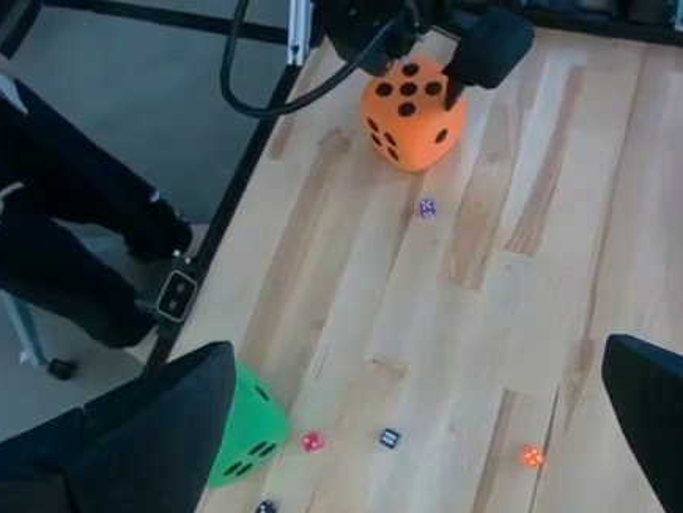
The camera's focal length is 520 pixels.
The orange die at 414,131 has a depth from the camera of 0.470m.
